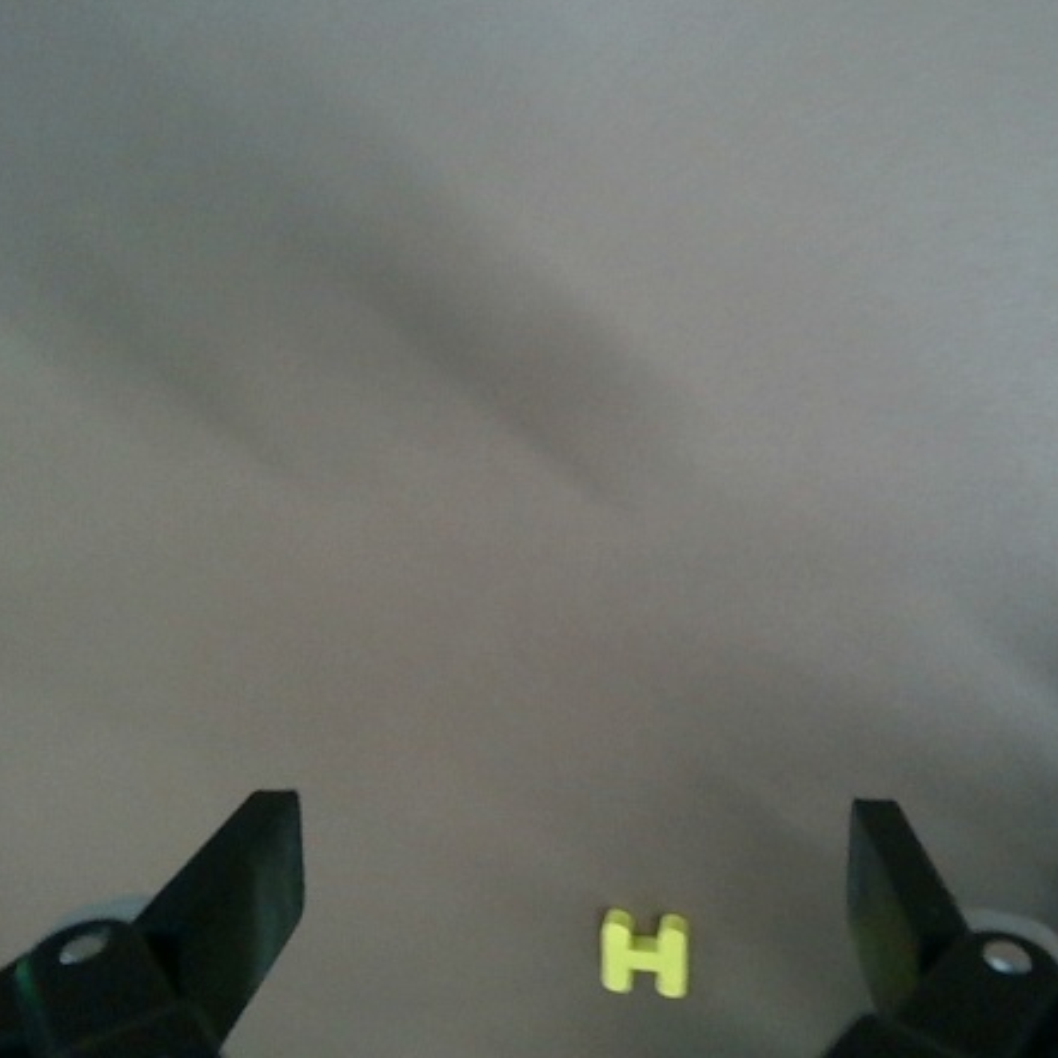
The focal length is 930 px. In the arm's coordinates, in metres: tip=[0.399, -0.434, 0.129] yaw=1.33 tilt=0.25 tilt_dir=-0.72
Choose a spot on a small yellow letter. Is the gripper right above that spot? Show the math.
Small yellow letter: pixel (658, 956)
Going straight down, the gripper lands at: (651, 562)
Gap right in the picture ≈ 0.001 m
Gap up in the picture ≈ -0.152 m
Picture right, in the arm's axes = (cos(yaw), sin(yaw)) = (cos(1.33), sin(1.33)) = (0.238, 0.971)
Picture up, in the arm's axes = (-sin(yaw), cos(yaw)) = (-0.971, 0.238)
Move = gap right × picture right + gap up × picture up = 0.001 × (0.238, 0.971) + (-0.152) × (-0.971, 0.238) = (0.148, -0.035) m
Target = tip + move = (0.399, -0.434) + (0.148, -0.035) = (0.547, -0.469) m
Distance to move = √(0.148² + (-0.035)²) = 0.152 m
Lined up (within 0.02 m)? 0.152 ≥ 0.02, so no
